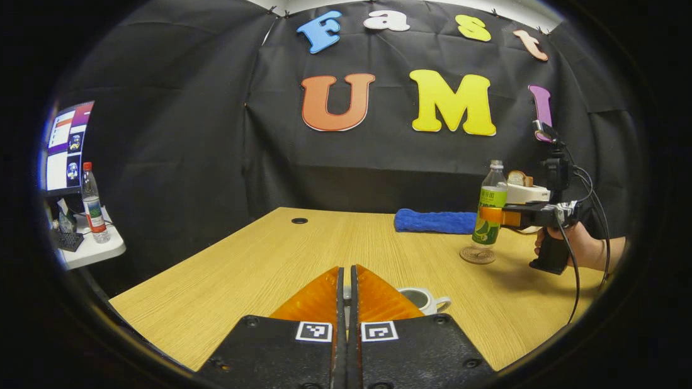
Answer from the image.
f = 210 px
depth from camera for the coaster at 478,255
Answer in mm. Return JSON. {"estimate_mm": 364}
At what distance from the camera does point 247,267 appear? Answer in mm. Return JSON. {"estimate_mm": 331}
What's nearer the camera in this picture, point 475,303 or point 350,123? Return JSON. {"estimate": "point 475,303"}
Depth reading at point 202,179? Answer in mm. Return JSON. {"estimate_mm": 669}
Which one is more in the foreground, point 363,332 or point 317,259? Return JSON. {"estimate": "point 363,332"}
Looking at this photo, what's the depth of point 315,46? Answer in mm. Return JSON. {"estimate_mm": 722}
